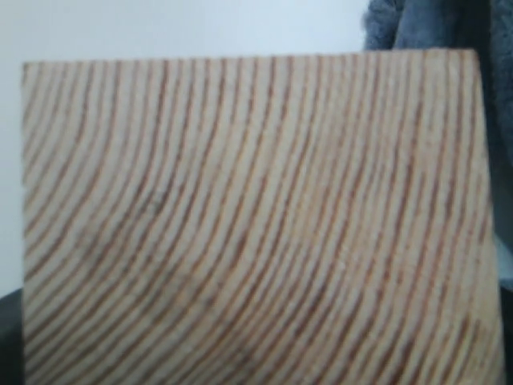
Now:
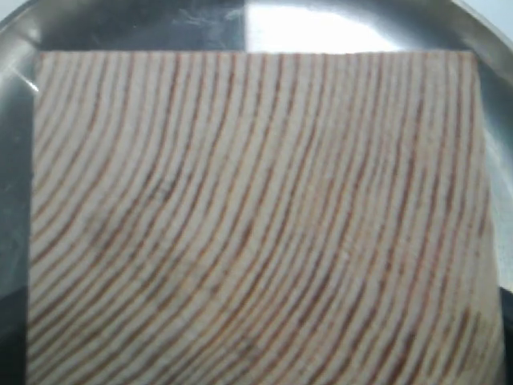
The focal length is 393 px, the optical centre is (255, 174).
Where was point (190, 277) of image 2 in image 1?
moved
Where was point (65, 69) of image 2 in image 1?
moved
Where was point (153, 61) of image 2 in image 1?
moved
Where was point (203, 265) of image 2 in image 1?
moved
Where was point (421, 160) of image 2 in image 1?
moved
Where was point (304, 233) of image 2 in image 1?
moved
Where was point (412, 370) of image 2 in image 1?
on the gripper
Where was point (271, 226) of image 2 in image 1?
moved
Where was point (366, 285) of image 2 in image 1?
moved
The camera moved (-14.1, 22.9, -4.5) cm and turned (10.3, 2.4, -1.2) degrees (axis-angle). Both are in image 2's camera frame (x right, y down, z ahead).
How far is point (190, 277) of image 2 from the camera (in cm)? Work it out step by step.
Same point in image 1: it moved, so can't triangulate
Depth by eye ~ 6.6 cm
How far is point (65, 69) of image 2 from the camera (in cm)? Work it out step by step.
Same point in image 1: it moved, so can't triangulate
Depth by eye ~ 6.8 cm
